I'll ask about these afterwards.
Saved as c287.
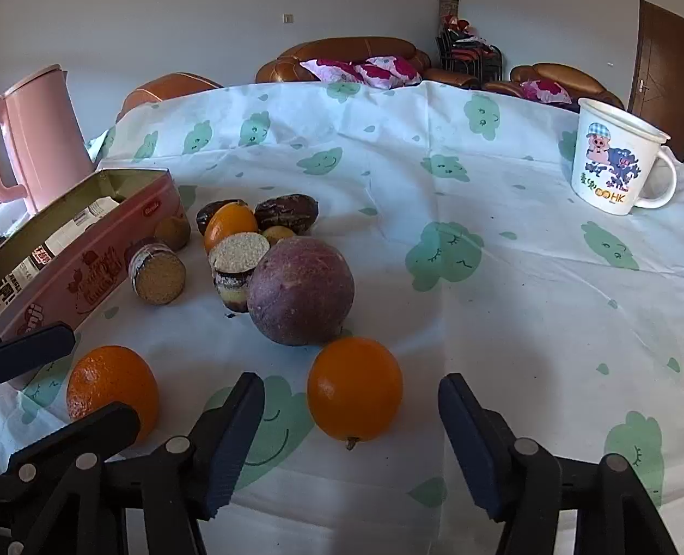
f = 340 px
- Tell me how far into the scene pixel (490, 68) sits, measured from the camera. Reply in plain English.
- The depth at pixel (490, 68) is 3.156 m.
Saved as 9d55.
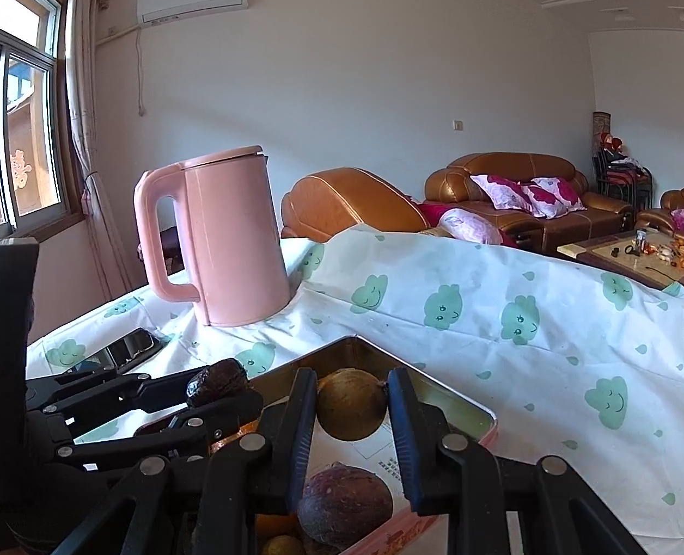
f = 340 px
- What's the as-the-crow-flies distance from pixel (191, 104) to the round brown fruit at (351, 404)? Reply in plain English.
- Taking depth into account, pixel (191, 104) and the round brown fruit at (351, 404) are 2.470 m apart.
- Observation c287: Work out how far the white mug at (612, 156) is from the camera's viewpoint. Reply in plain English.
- Along the camera's viewing axis, the white mug at (612, 156) is 0.215 m out.
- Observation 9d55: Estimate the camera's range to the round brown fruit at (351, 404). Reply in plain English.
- The range from the camera to the round brown fruit at (351, 404) is 0.110 m.
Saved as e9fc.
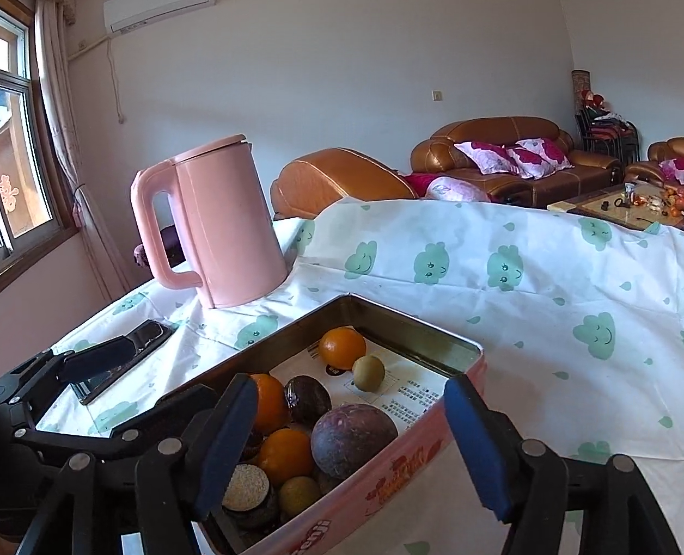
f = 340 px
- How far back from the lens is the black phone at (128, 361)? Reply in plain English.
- From the lens, the black phone at (128, 361) is about 0.188 m away.
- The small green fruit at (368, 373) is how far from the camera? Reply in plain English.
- The camera's distance to the small green fruit at (368, 373) comes out to 0.246 m.
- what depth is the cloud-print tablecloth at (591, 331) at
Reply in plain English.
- Measured from the camera, the cloud-print tablecloth at (591, 331) is 0.245 m away.
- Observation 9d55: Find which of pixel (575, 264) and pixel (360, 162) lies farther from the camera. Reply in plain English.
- Depth comparison of pixel (575, 264) and pixel (360, 162): the farther is pixel (360, 162).
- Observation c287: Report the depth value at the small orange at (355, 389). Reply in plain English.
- The small orange at (355, 389) appears at a camera distance of 0.109 m.
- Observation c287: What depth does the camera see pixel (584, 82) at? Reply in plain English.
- The distance between the lens and pixel (584, 82) is 2.428 m.
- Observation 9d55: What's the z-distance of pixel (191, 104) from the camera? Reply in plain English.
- The depth of pixel (191, 104) is 1.949 m.
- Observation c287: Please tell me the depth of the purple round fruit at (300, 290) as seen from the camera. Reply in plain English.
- Measured from the camera, the purple round fruit at (300, 290) is 0.127 m away.
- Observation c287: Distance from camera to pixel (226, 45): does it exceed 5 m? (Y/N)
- N.
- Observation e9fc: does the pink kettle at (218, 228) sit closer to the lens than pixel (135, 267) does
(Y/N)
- Y.
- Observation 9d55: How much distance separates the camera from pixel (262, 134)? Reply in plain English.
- The distance between the lens and pixel (262, 134) is 2.198 m.
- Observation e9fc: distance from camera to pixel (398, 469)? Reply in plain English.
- The distance from the camera to pixel (398, 469) is 0.158 m.
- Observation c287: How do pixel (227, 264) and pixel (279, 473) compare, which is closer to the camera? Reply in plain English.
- Between pixel (227, 264) and pixel (279, 473), the one that comes first in depth is pixel (279, 473).
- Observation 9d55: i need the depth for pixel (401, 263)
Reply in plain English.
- In camera coordinates, pixel (401, 263) has a depth of 0.427 m.
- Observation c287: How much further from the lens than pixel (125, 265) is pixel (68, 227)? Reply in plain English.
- Relative to the camera, pixel (68, 227) is deeper than pixel (125, 265) by 0.057 m.
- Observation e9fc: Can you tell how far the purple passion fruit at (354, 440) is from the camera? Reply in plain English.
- The camera is separated from the purple passion fruit at (354, 440) by 0.162 m.
